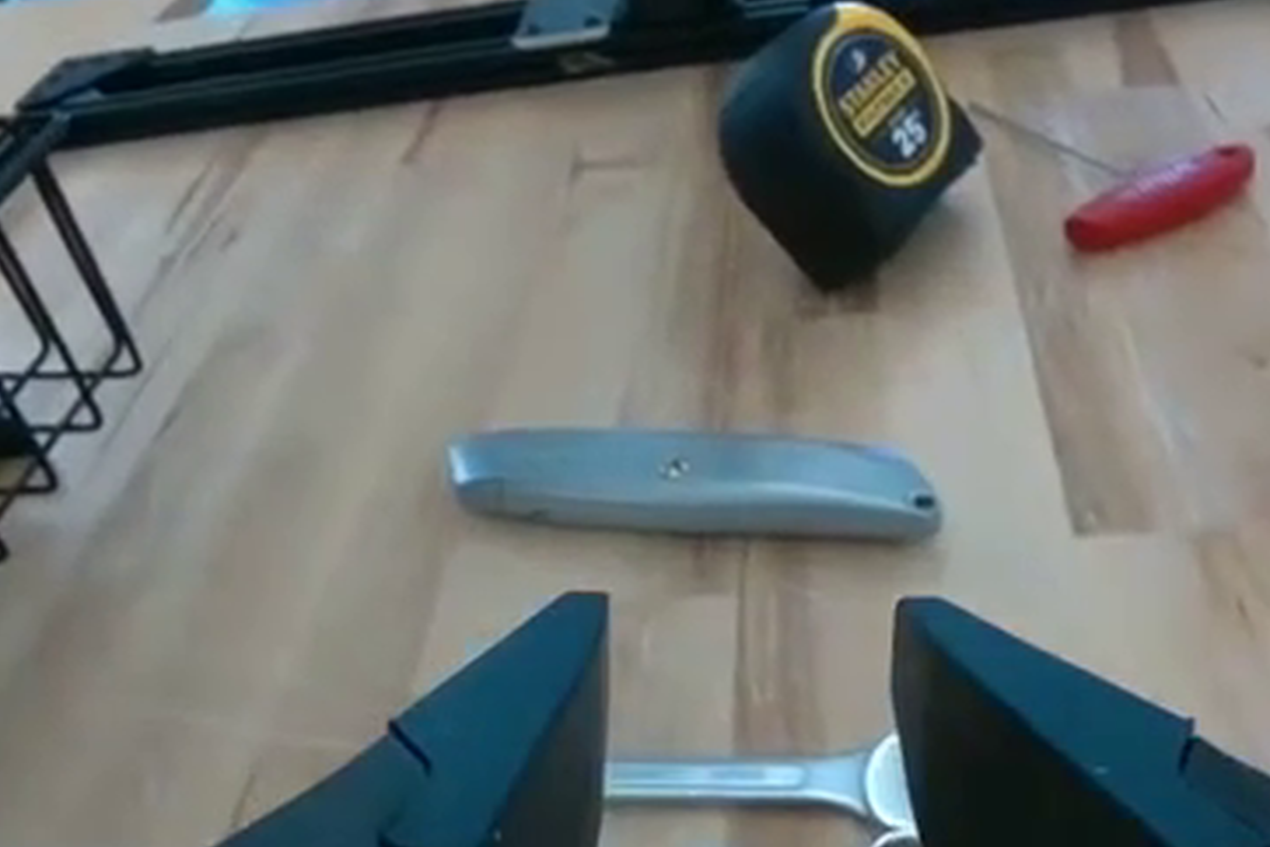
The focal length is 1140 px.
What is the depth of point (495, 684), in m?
0.083
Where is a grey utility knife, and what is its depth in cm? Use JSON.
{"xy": [694, 484], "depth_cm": 32.6}
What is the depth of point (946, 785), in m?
0.091
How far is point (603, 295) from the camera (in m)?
0.436
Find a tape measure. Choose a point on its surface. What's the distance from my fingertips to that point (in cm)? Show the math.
Where the fingertips would meet: at (756, 650), depth ≈ 11.0 cm
Tape measure: at (851, 134), depth ≈ 37.5 cm
Ahead = object depth − fingertip depth = 37.5 − 11.0 = 26.5 cm
Right of the fingertips ≈ 5.6 cm
Down from the fingertips ≈ -12.4 cm
Straight-line distance = √(ahead² + right² + down²) = √(26.5² + 5.6² + (-12.4)²) = 29.8 cm
